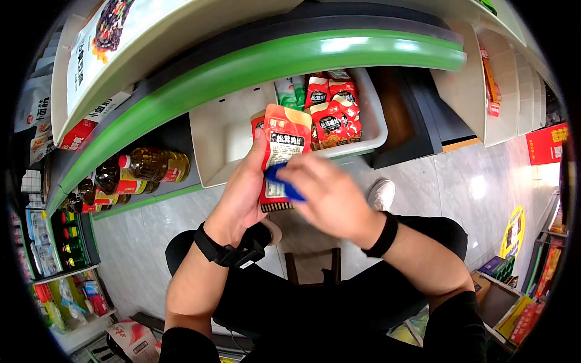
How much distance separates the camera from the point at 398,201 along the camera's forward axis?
67.2 centimetres

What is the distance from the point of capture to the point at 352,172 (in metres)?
0.693

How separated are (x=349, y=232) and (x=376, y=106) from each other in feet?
1.171

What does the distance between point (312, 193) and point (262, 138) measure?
0.298 feet

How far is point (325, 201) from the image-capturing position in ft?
0.664

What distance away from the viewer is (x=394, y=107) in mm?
438

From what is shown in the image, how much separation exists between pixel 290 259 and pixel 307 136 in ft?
1.754

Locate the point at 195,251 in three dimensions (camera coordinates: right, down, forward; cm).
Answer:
(-13.0, 9.6, 22.0)

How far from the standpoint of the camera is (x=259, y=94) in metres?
0.471

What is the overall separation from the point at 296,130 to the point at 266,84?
0.284 meters

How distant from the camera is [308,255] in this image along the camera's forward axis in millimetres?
715

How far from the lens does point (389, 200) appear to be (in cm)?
63.5

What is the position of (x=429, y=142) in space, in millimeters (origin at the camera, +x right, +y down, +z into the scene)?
(289, -81, 301)

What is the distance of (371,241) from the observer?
213mm

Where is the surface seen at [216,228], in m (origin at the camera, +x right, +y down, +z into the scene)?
(-0.094, 0.060, 0.220)

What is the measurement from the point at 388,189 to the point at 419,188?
0.630ft

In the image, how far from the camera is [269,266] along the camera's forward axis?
70.0 centimetres
